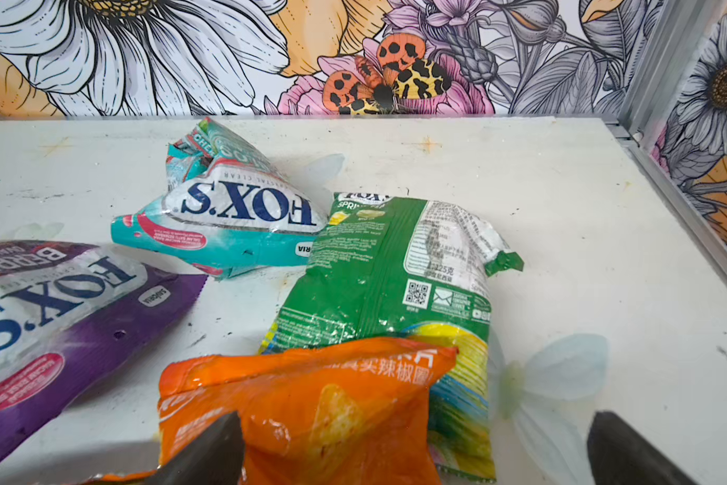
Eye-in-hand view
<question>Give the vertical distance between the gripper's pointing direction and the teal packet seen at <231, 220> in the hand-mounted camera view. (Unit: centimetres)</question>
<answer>Up: 0.1 cm.</answer>
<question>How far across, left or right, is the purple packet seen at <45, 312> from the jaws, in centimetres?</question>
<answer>Left: 17.0 cm.</answer>
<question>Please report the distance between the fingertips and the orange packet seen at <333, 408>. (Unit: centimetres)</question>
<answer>3.4 cm.</answer>
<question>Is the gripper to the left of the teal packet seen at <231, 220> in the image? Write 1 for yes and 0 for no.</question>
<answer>0</answer>
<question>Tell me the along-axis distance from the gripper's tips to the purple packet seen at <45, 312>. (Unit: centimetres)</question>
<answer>7.1 cm.</answer>
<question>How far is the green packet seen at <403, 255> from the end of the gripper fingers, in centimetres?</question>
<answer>9.3 cm.</answer>
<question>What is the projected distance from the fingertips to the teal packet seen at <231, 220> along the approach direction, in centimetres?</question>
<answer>12.5 cm.</answer>
